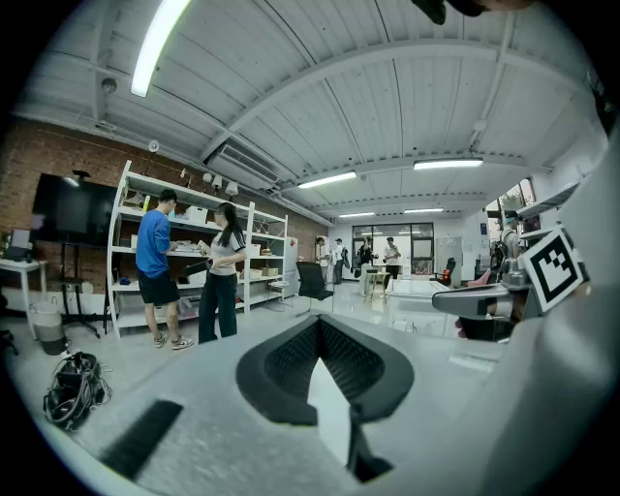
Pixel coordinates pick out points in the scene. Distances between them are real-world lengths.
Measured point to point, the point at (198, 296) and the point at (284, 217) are two hundred eighty-nine centimetres apart.
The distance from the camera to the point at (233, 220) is one hundred twenty-four centimetres.
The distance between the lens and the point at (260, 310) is two hundred thirty-four centimetres.
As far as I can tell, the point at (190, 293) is one hundred fifty-two centimetres from the camera.
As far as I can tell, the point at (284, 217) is three hundred ninety-four centimetres from the camera.
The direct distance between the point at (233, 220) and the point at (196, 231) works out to one hundred thirty-eight centimetres.
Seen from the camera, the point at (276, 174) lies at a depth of two hundred sixty-seven centimetres.
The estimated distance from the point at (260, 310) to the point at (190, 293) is one hundred eighteen centimetres.
